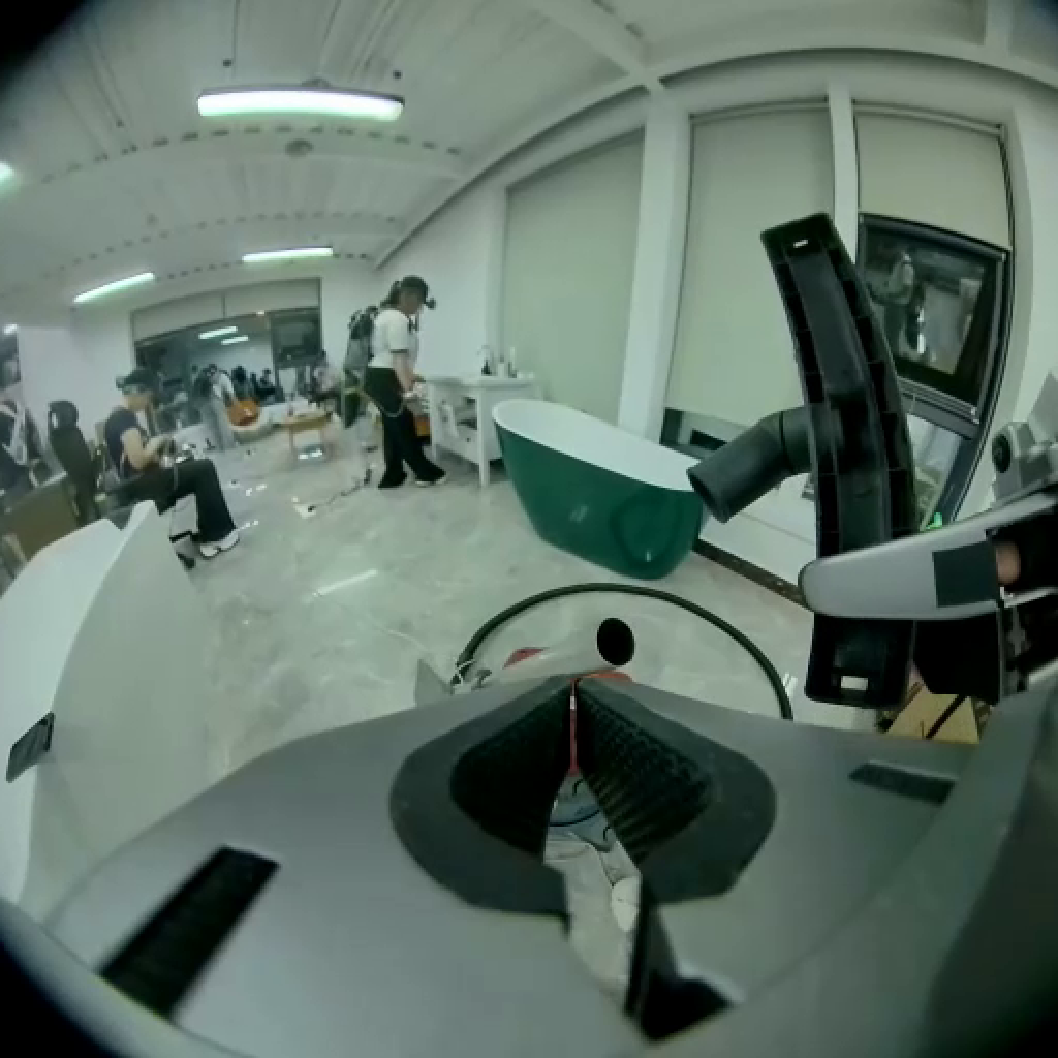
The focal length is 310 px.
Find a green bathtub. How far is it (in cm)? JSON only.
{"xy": [604, 494], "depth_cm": 131.6}
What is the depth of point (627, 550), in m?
1.425
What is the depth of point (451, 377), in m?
2.208
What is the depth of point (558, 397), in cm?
236.3
